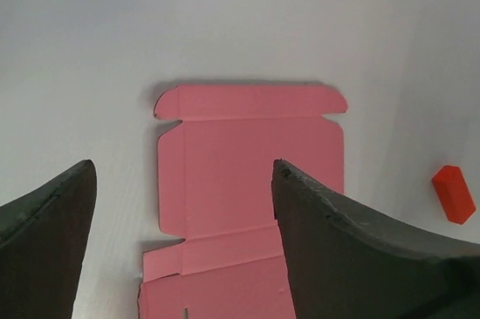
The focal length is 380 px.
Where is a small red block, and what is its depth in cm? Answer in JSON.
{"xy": [448, 180], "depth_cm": 33.8}
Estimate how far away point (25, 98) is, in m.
0.212
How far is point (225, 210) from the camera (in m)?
0.263
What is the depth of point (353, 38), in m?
0.304
